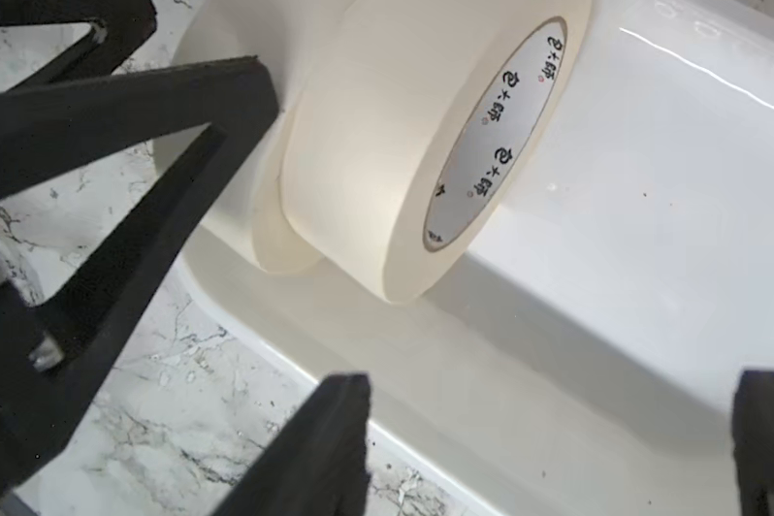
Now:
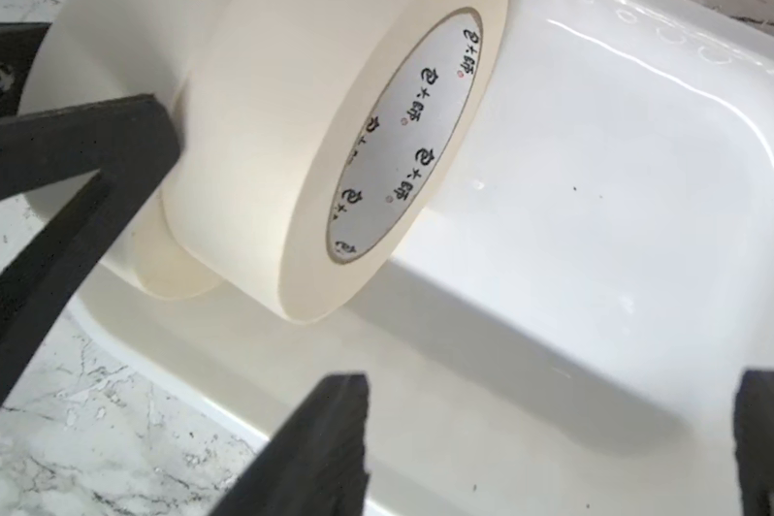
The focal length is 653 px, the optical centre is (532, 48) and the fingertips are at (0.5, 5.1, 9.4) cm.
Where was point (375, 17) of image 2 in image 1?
[483, 25]
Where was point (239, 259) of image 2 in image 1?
[345, 239]
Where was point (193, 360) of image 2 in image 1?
[285, 332]
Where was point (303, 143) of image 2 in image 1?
[416, 137]
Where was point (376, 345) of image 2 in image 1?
[449, 333]
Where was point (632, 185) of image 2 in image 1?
[702, 195]
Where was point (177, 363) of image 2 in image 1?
[271, 333]
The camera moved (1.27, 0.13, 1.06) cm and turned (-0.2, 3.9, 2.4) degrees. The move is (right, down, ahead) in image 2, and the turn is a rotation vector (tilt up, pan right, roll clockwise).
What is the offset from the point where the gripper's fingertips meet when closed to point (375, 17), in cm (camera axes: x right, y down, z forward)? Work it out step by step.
In image 1: (483, 25)
Lens distortion: small
Corrected for the turn = (483, 25) rotated by (0.2, -3.9, -2.4) degrees = (437, 26)
Parallax in x = 437 - 375 = 62 px
Pixels from centre = 437 - 532 = -95 px
Depth = (focal length · move right - pixels from centre · move ahead) / parallax = (653 · 1.27 - (-95) · 1.06) / 62 = (829.31 - (-100.7)) / 62 = 930.01 / 62 = 15.0 cm
Right of the camera = (x - centre x) · depth / focal length = (375 - 532) · 15.0 / 653 = -3.6 cm
Down from the camera = (y - centre y) · depth / focal length = (17 - 48) · 15.0 / 653 = -0.7 cm
From the fingertips = (right, down, depth) - fingertips = (-3.6, -0.7, 15.0) - (0.5, 5.1, 9.4) = (-4.1, -5.8, 5.6) cm
Would closing now pinch that exact spot? no
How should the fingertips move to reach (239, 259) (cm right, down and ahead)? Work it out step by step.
In image 1: (345, 239)
Lens distortion: small
Corrected for the turn = (345, 239) rotated by (0.2, -3.9, -2.4) degrees = (304, 249)
Parallax in x = 304 - 239 = 65 px
Pixels from centre = 304 - 532 = -228 px
Depth = (focal length · move right - pixels from centre · move ahead) / parallax = (653 · 1.27 - (-228) · 1.06) / 65 = (829.31 - (-241.68)) / 65 = 1070.99 / 65 = 16.5 cm
Right of the camera ≈ -7.4 cm
Down from the camera ≈ 5.0 cm
From the fingertips = (right, down, depth) - fingertips = (-7.4, 5.0, 16.5) - (0.5, 5.1, 9.4) = (-7.9, -0.1, 7.1) cm
Would closing now pinch that exact spot? no
